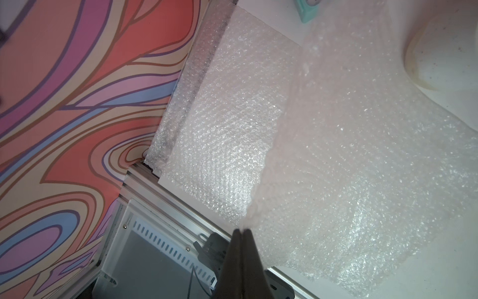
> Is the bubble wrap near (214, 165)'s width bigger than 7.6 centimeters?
Yep.
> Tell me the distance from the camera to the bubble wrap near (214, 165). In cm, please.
30.7
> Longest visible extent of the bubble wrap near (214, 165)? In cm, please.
30.1
